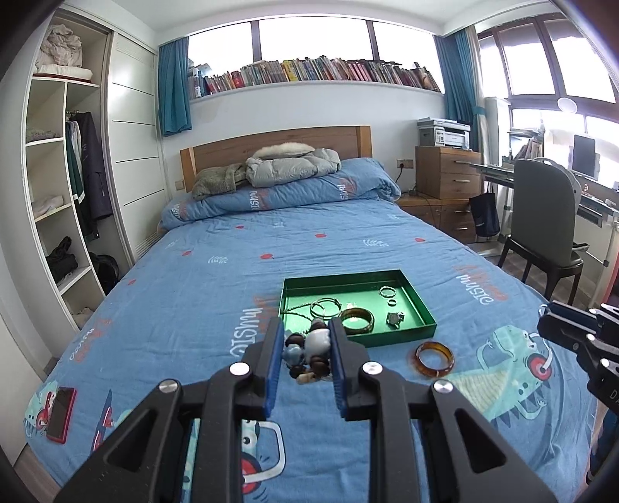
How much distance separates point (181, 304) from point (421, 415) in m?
0.640

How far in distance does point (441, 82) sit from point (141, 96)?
8.798 ft

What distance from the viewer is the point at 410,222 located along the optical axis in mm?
1051

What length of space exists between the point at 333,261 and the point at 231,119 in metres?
1.600

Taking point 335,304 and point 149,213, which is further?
point 149,213

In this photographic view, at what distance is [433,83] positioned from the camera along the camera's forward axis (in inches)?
60.04

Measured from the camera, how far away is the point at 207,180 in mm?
1333

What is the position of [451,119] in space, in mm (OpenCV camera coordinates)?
(1355, -1323, 1625)

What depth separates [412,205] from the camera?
5.344ft

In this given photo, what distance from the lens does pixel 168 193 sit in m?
1.802

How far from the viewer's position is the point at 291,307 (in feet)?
1.731

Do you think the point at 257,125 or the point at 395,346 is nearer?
the point at 395,346

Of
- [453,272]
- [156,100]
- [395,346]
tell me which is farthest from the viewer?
[156,100]

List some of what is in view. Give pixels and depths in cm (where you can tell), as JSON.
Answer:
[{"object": "amber bangle", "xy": [434, 357]}, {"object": "beaded bracelet", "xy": [308, 353]}, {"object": "green tray", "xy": [421, 310], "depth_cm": 44.6}, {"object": "bedspread", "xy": [216, 279], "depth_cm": 68.2}]

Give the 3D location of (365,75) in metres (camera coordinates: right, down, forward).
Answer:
(0.505, -1.588, 1.536)

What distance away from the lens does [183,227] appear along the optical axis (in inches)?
51.23

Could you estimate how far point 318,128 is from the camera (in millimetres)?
1660

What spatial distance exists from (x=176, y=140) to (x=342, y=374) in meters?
2.178
